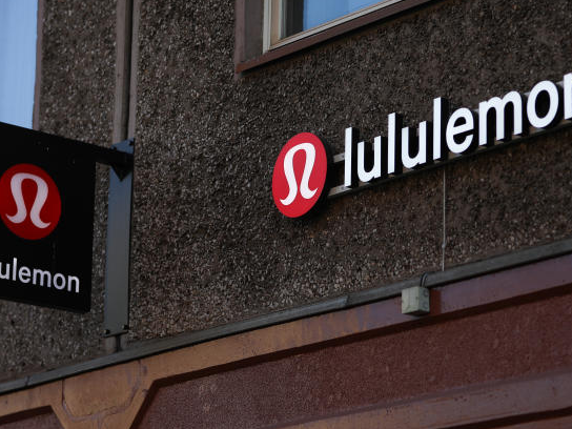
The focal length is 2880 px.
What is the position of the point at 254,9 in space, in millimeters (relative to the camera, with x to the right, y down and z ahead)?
(-148, -977, 13749)

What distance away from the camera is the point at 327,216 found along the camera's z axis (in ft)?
40.6

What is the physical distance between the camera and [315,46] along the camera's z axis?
12865mm

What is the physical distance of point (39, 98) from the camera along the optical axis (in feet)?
50.8

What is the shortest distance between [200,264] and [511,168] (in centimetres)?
255

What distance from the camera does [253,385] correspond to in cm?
1253

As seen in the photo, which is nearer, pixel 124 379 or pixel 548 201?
pixel 548 201

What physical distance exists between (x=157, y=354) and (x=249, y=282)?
766 mm

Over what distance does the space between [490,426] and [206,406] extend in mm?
2380

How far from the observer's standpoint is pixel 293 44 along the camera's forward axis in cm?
1301

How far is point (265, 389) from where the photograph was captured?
12.4m

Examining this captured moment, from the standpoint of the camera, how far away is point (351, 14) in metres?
13.2

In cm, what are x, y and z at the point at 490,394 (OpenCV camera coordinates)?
(77, 68, 1082)

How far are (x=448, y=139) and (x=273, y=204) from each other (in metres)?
1.49

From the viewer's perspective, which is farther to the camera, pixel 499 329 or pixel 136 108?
pixel 136 108

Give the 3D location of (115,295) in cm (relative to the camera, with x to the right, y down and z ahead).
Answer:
(-83, 40, 1397)

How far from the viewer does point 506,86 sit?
1135 cm

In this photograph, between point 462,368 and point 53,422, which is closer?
point 462,368

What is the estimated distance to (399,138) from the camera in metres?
12.0

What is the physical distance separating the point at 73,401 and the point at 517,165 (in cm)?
368

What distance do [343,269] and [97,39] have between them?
3.30 metres
